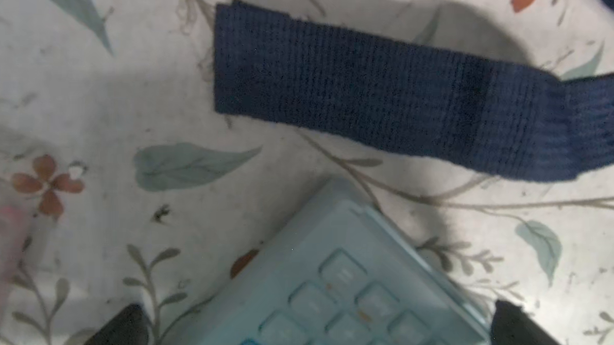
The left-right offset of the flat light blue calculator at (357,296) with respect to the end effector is 1.2 centimetres right.
